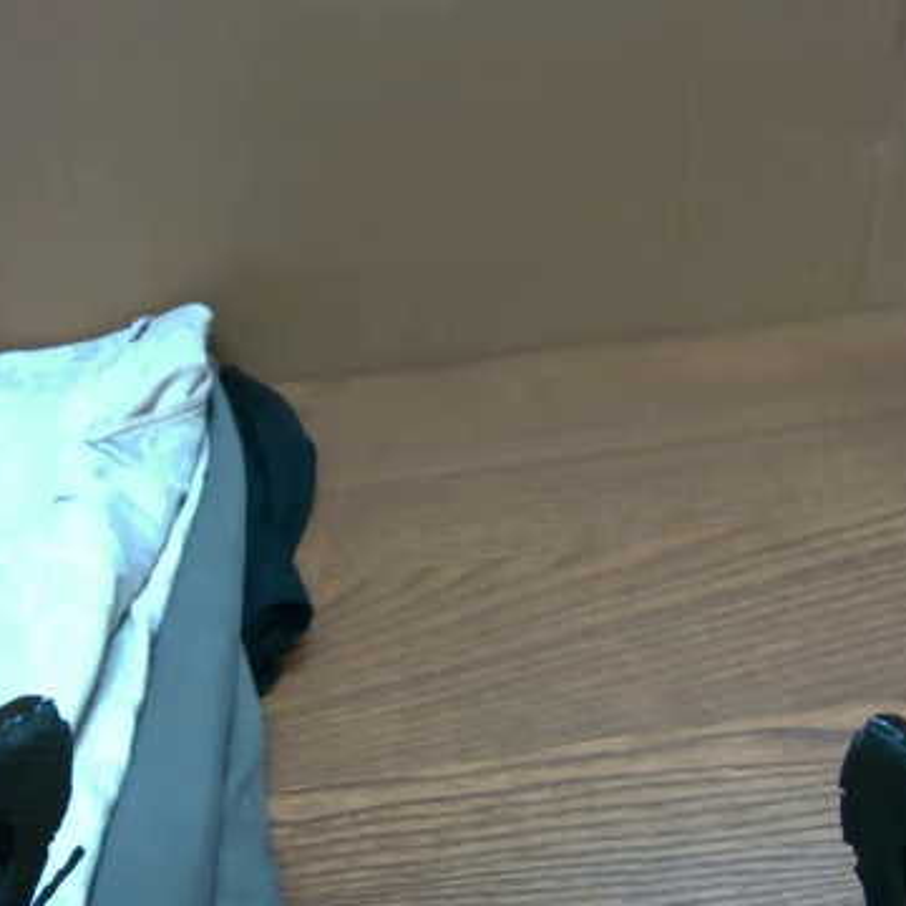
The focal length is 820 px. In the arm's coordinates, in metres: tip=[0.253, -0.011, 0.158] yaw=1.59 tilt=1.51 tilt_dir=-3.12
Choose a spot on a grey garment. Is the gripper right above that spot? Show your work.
Grey garment: pixel (184, 854)
Going straight down, the gripper lands: below the image
Gap right in the image: about -0.093 m
Gap up in the image: about 0.086 m
Image right, in the arm's axes = (cos(yaw), sin(yaw)) = (cos(1.59), sin(1.59)) = (-0.019, 1.000)
Image up, in the arm's axes = (-sin(yaw), cos(yaw)) = (-1.000, -0.019)
Move = gap right * image right + gap up * image up = -0.093 * (-0.019, 1.000) + 0.086 * (-1.000, -0.019) = (-0.084, -0.095) m
Target = tip + move = (0.253, -0.011) + (-0.084, -0.095) = (0.169, -0.106) m
Distance to move = sqrt((-0.084)^2 + (-0.095)^2) = 0.127 m
Lined up (within 0.02 m)? 0.127 >= 0.02, so no
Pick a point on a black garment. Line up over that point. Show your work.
Black garment: pixel (278, 449)
Going straight down, the gripper lands: below the image
Gap right in the image: about -0.117 m
Gap up in the image: about 0.341 m
Image right, in the arm's axes = (cos(yaw), sin(yaw)) = (cos(1.59), sin(1.59)) = (-0.019, 1.000)
Image up, in the arm's axes = (-sin(yaw), cos(yaw)) = (-1.000, -0.019)
Move = gap right * image right + gap up * image up = -0.117 * (-0.019, 1.000) + 0.341 * (-1.000, -0.019) = (-0.339, -0.123) m
Target = tip + move = (0.253, -0.011) + (-0.339, -0.123) = (-0.086, -0.134) m
Distance to move = sqrt((-0.339)^2 + (-0.123)^2) = 0.361 m
Lined up before moving (within 0.02 m)? 0.361 >= 0.02, so no
